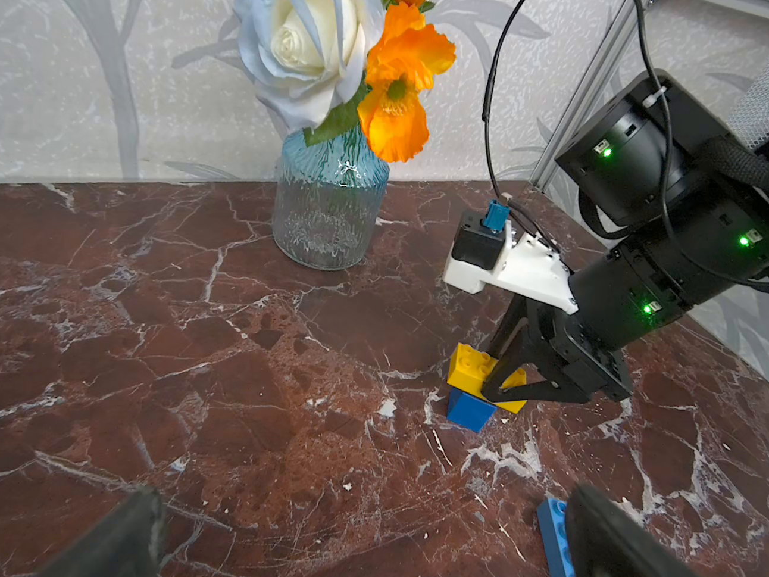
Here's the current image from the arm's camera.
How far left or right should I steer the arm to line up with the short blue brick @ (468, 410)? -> right: 9.4 cm
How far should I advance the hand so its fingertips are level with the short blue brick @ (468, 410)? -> 20.8 cm
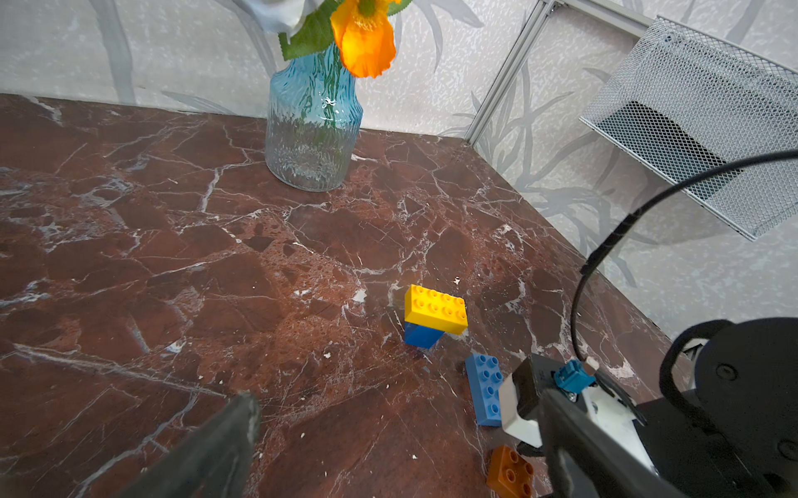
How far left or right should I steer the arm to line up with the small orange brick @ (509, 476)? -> right: 10.0 cm
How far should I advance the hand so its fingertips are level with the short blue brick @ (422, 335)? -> 16.7 cm
